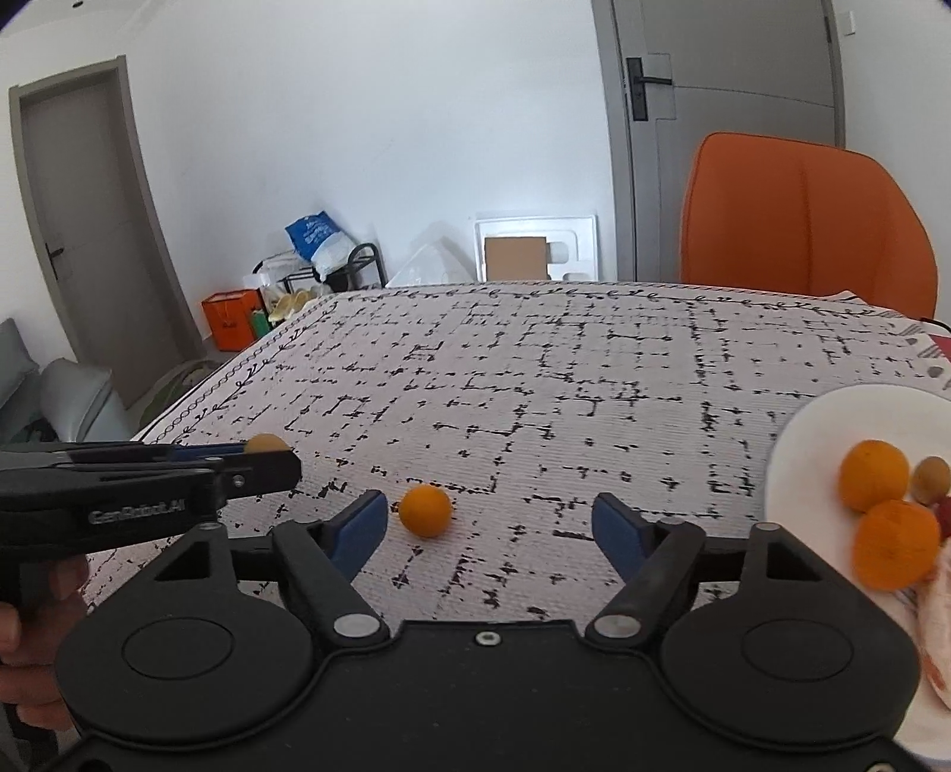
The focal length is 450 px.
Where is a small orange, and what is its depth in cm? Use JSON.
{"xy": [424, 508], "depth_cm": 19.3}
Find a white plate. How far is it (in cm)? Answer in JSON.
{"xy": [827, 438], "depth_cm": 16.7}
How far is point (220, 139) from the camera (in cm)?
168.2
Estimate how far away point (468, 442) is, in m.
0.25
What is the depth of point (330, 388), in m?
0.33
